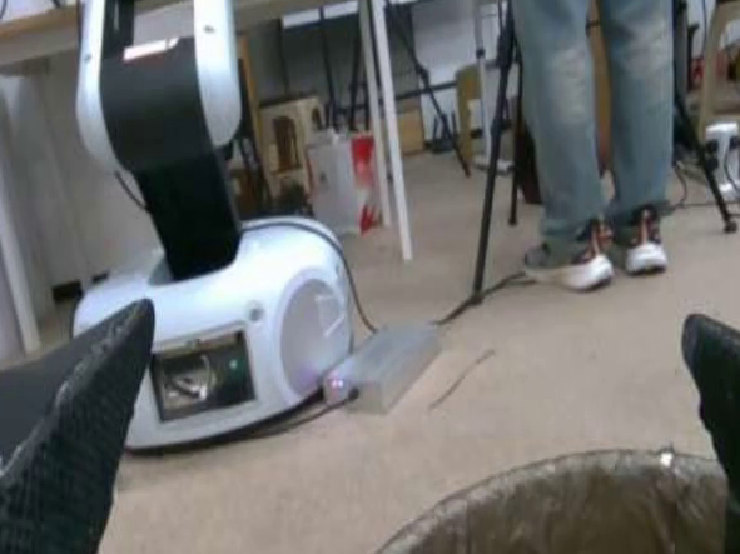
Relative to the camera, the point at (468, 216) is deeper than the point at (10, 289) by 0.28 metres.
Along the camera's viewing axis, the point at (214, 193) is 1.07 metres out.
The camera is separated from the point at (82, 179) by 2.13 metres.
By my estimate, the point at (3, 330) is 1.79 metres from the camera.
